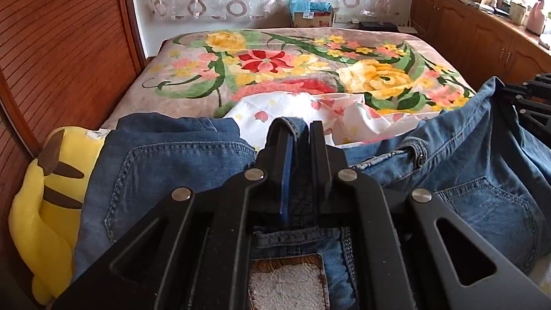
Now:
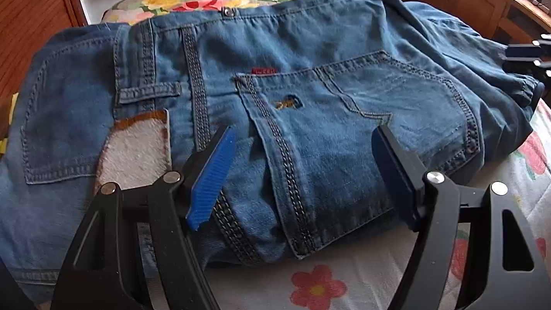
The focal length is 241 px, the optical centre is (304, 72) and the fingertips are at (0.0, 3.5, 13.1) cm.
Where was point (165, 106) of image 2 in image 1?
[314, 248]
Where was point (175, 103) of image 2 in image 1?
[324, 244]
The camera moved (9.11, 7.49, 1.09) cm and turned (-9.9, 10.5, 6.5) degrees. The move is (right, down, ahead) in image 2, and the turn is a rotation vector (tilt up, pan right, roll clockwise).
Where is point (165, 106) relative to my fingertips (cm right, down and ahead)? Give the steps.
Match in image 1: (314, 248)
Lens distortion: too large to triangulate
Estimated depth ≈ 14.8 cm
Right of the camera ≈ -9.7 cm
Down from the camera ≈ 2.3 cm
Offset = (right, down, depth) − fingertips = (-9.7, 2.3, 14.8) − (0.0, 3.5, 13.1) = (-9.7, -1.2, 1.7) cm
Between the fingers? no
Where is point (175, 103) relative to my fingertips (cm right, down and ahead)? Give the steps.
Match in image 1: (324, 244)
Lens distortion: too large to triangulate
Estimated depth ≈ 15.1 cm
Right of the camera ≈ -9.0 cm
Down from the camera ≈ 2.1 cm
Offset = (right, down, depth) − fingertips = (-9.0, 2.1, 15.1) − (0.0, 3.5, 13.1) = (-9.0, -1.4, 2.0) cm
Between the fingers? no
